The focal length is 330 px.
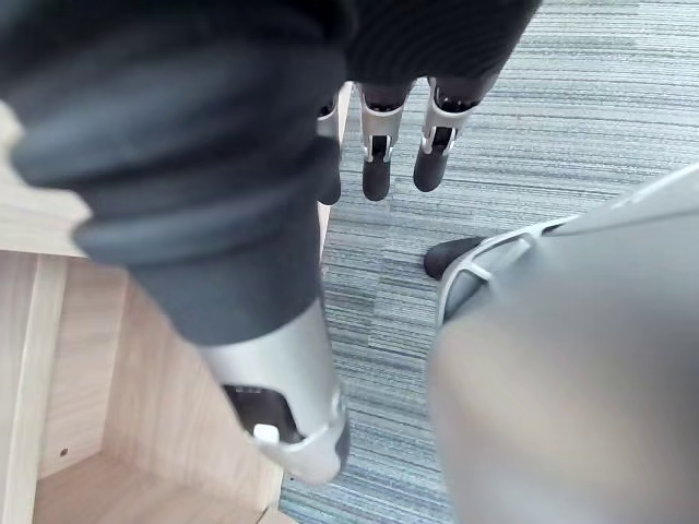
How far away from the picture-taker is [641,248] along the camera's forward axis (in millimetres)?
118

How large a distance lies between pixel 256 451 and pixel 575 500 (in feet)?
1.857

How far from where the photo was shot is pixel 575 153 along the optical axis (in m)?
0.534

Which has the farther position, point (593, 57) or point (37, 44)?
point (593, 57)

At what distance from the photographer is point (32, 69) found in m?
0.035

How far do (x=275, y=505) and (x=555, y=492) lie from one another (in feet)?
2.077

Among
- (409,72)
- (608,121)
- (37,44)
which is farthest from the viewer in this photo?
(608,121)

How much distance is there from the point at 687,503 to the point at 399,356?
20.51 inches

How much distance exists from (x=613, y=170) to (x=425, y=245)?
30.6 cm

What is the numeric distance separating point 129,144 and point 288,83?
0.063ft

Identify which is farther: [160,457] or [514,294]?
[160,457]

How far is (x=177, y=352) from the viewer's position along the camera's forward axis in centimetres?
61.2

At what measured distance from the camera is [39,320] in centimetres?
19.8

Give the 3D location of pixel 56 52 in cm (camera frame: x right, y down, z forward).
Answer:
(-2.9, -2.3, 3.4)

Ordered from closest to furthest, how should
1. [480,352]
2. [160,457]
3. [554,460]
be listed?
[554,460] < [480,352] < [160,457]

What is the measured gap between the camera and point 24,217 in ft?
0.552

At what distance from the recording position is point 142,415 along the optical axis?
62.5 centimetres

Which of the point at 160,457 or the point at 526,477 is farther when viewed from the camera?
the point at 160,457

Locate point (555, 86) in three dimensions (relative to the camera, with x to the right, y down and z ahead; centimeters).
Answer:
(35.5, -30.8, 54.5)

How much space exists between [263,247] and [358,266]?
22.70 inches

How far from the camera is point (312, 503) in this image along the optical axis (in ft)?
2.026

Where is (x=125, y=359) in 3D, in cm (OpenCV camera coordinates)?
(-40.8, 16.3, 63.9)

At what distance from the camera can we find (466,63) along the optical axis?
63mm
